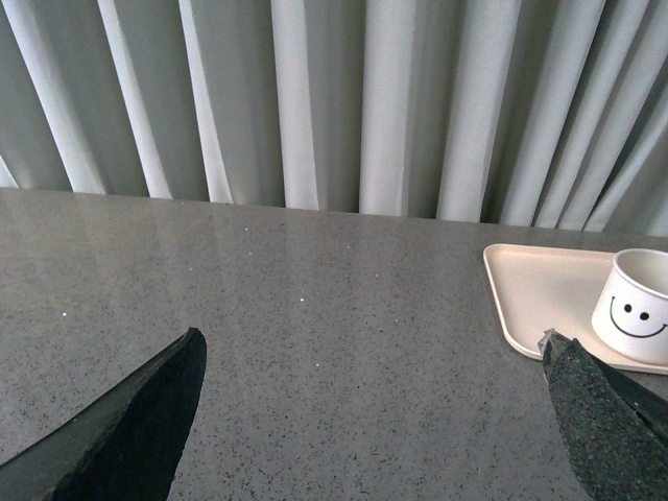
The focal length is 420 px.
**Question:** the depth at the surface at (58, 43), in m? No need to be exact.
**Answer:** Approximately 0.63m

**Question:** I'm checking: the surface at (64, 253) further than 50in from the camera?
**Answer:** No

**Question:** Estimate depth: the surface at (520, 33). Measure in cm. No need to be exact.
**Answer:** Approximately 54cm

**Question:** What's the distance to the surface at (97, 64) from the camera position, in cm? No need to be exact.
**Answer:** Approximately 66cm

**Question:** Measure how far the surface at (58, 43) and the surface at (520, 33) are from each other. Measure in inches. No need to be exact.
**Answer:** Approximately 26in

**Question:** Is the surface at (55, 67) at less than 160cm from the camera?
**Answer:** Yes

